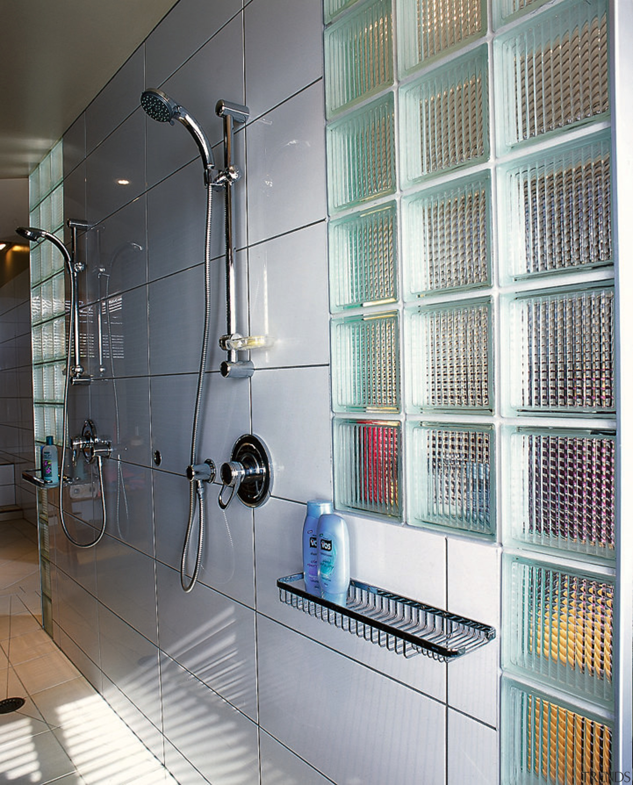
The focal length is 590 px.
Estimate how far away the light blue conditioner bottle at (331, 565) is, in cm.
116.7
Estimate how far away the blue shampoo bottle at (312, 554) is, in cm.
122.8
